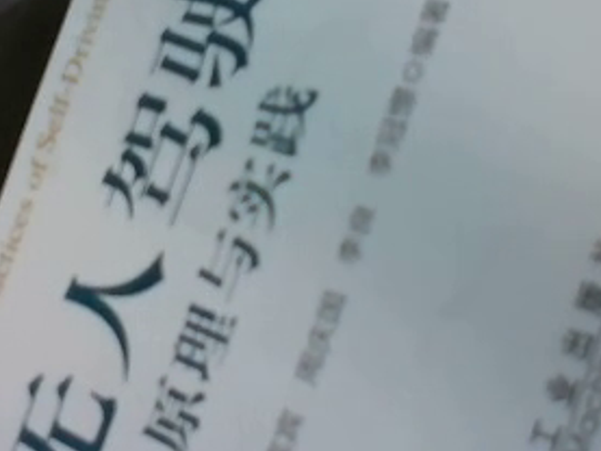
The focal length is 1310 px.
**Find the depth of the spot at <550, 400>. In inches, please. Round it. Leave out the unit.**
6

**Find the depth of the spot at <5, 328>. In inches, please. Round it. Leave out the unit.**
7

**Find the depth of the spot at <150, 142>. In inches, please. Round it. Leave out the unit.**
7

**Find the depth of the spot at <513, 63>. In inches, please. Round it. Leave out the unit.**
6

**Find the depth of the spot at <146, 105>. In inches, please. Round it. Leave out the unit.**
7

